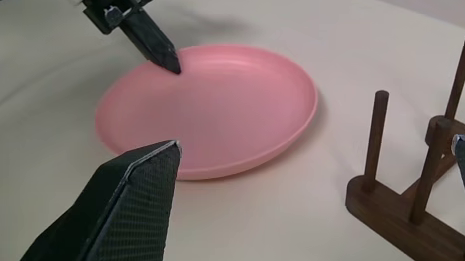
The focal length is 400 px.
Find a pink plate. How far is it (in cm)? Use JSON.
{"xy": [240, 103], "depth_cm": 38.6}
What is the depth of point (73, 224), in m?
0.062
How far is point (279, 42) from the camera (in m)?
0.493
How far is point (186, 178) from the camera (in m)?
0.291
